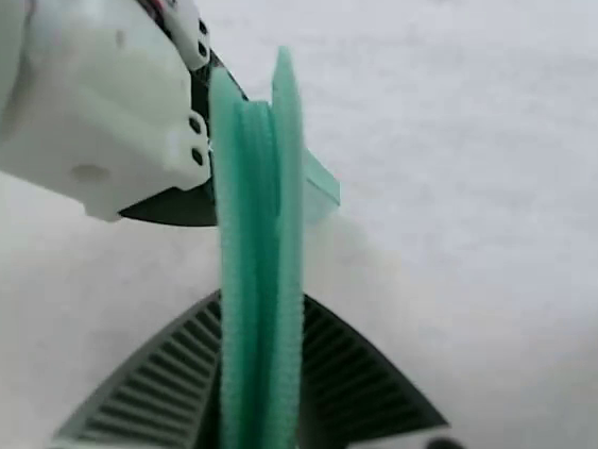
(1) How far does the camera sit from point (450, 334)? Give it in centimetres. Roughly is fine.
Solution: About 19 cm
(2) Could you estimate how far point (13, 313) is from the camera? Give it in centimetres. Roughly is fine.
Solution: About 28 cm
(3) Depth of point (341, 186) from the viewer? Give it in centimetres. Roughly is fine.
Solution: About 23 cm
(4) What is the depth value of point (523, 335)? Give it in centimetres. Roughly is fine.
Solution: About 18 cm
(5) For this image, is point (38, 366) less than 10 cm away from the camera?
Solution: Nope
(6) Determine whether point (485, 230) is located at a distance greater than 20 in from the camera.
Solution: Nope
